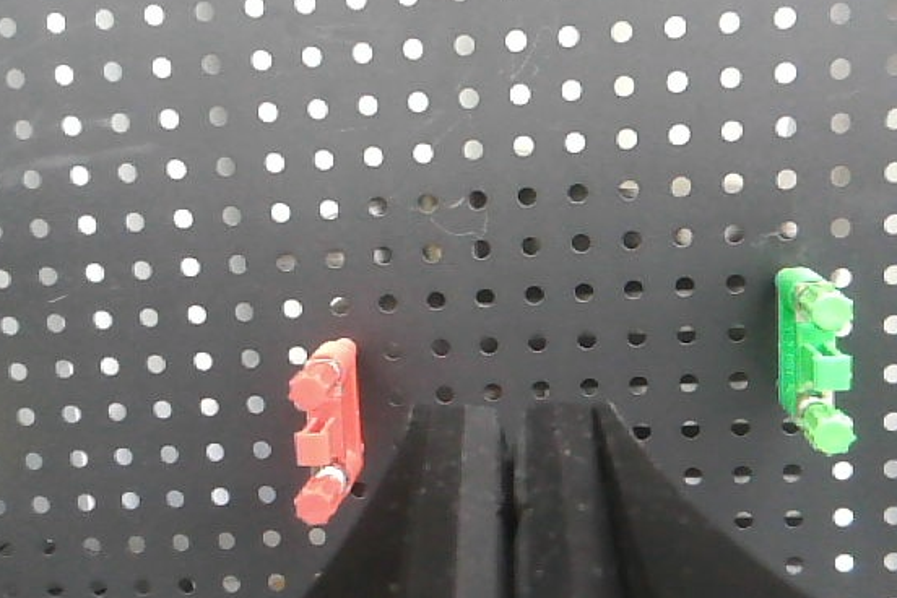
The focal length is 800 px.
**Question:** Which way should a wrist camera swing, right or left, to re-center its view from the green plastic clip located at [816, 361] to the red plastic clip located at [325, 434]?
**Answer:** left

**Question:** If this picture were rotated 180 degrees, would the green plastic clip located at [816, 361] end up to the left or right of the red plastic clip located at [325, 434]?
**Answer:** left

**Question:** Would the black perforated metal board located at [641, 212] be in the half of this photo touching the neighbouring image if the neighbour went on the right?
**Answer:** yes

